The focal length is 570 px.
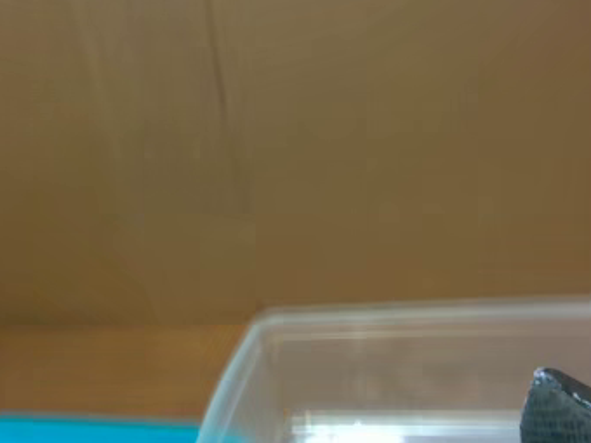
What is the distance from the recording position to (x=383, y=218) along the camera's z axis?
63.0 cm

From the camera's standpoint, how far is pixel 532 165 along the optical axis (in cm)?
59.0

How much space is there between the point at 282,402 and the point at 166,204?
289 millimetres

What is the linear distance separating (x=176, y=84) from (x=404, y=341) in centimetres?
36.0

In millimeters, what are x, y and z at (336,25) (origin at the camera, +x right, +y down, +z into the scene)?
(40, -198, 563)

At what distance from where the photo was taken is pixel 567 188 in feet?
1.951

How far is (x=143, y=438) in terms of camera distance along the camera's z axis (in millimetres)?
483

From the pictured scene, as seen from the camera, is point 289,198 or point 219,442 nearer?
point 219,442

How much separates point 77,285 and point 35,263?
62 millimetres

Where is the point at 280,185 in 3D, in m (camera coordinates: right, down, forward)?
(-0.018, -0.041, 0.631)

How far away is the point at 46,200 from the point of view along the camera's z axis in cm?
67.4

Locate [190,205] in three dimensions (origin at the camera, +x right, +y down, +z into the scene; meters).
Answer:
(-0.124, -0.019, 0.652)

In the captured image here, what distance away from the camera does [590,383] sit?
431 mm

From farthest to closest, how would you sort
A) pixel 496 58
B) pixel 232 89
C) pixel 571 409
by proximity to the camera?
pixel 232 89 > pixel 496 58 > pixel 571 409

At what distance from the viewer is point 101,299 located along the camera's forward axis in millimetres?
715

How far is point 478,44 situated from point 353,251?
0.253 m

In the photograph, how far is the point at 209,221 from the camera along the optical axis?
65.7 cm

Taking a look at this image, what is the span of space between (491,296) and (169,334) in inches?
14.70

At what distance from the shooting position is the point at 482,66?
1.846 feet

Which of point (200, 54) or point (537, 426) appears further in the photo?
point (200, 54)

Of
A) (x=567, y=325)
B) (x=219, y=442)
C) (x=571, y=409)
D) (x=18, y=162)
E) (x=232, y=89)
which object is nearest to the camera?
(x=571, y=409)

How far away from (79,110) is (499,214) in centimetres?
47.9

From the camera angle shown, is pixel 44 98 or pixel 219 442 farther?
pixel 44 98
